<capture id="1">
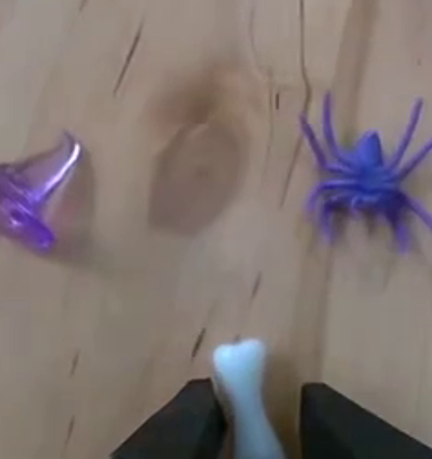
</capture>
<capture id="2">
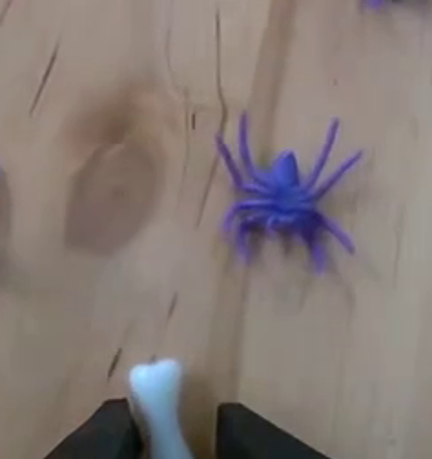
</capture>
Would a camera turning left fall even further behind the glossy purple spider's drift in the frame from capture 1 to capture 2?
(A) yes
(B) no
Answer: B
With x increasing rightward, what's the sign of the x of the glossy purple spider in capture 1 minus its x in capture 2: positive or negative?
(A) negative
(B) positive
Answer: B
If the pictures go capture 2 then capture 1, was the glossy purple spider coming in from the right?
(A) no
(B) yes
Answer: A
